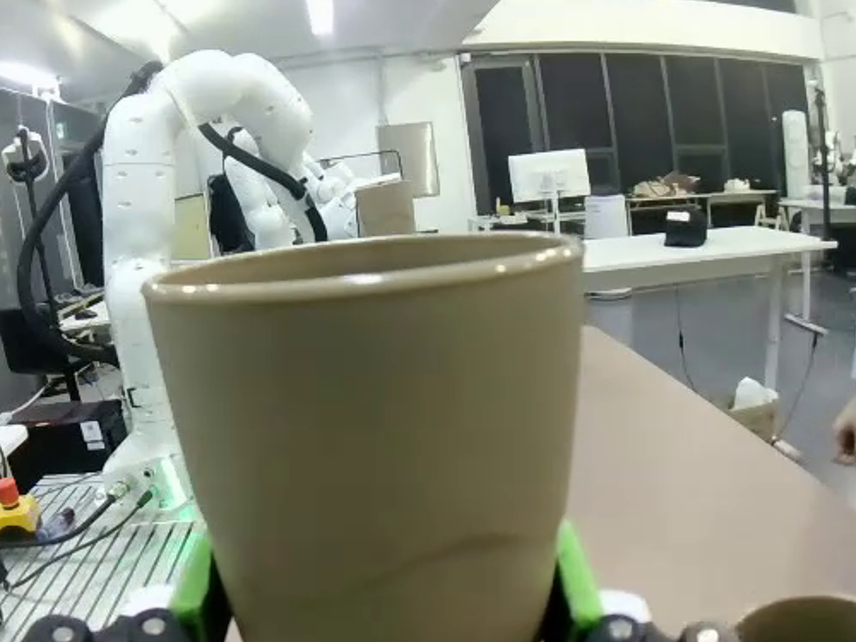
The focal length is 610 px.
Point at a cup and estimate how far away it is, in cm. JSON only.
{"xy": [372, 392], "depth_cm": 7.5}
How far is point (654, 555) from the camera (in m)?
0.440
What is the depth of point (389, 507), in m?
0.081
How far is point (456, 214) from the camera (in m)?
5.923
